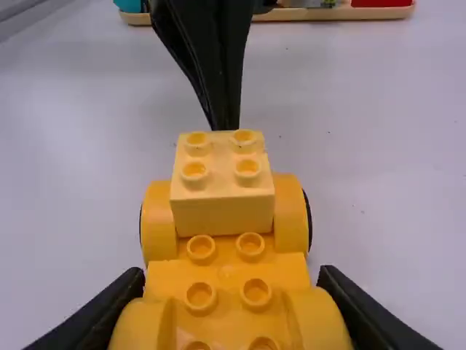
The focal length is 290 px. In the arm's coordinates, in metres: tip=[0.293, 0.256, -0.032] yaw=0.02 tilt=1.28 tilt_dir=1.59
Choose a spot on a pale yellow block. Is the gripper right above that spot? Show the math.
Pale yellow block: pixel (222, 216)
Going straight down, the gripper lands at: (235, 283)
Error right in the image ≈ -0.004 m
Error up in the image ≈ 0.012 m
Image right, in the arm's axes = (cos(yaw), sin(yaw)) = (cos(0.02), sin(0.02)) = (1.000, 0.020)
Image up, in the arm's axes = (-sin(yaw), cos(yaw)) = (-0.020, 1.000)
Move = error right × image right + error up × image up = -0.004 × (1.000, 0.020) + 0.012 × (-0.020, 1.000) = (-0.004, 0.012) m
New position = tip + move = (0.293, 0.256) + (-0.004, 0.012) = (0.289, 0.268) m
Distance to move = √((-0.004)² + 0.012²) = 0.013 m
Lined up (within 0.02 m)? 0.013 < 0.02, so yes
